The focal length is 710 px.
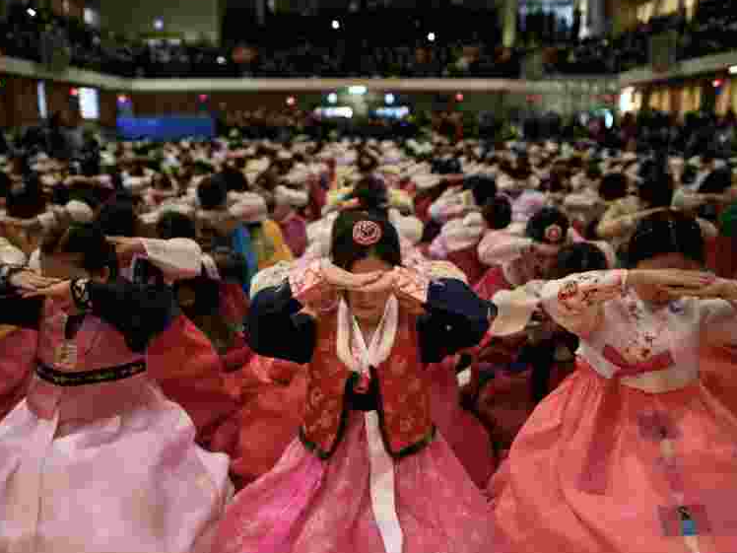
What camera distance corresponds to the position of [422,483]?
2164 mm

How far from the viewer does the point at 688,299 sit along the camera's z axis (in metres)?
2.11

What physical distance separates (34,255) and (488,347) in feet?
6.57

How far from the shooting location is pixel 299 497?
2.15 m

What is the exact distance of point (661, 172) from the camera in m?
6.69

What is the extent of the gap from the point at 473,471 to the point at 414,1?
1189 inches

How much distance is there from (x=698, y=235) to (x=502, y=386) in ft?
4.22

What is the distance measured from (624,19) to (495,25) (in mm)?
5339

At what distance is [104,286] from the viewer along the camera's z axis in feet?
7.04

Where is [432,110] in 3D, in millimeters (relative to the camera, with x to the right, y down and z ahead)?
(2433, -6353, 27278)

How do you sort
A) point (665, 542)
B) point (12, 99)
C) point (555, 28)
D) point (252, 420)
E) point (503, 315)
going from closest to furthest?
point (665, 542) → point (503, 315) → point (252, 420) → point (12, 99) → point (555, 28)

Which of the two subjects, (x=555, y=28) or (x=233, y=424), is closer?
(x=233, y=424)

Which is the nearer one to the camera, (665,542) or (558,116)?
(665,542)

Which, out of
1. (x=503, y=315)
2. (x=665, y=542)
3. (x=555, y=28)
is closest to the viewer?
(x=665, y=542)

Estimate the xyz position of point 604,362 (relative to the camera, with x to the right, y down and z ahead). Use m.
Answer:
(0.70, 0.25, 2.15)

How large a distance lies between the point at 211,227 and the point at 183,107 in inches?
899

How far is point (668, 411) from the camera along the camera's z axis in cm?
211

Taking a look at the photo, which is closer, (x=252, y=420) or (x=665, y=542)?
(x=665, y=542)

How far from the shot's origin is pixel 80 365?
7.56 ft

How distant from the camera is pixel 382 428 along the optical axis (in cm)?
214

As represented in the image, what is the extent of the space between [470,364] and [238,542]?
1630mm

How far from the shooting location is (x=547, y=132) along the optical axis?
1908cm

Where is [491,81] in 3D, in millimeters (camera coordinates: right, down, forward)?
(4123, -6568, 23949)
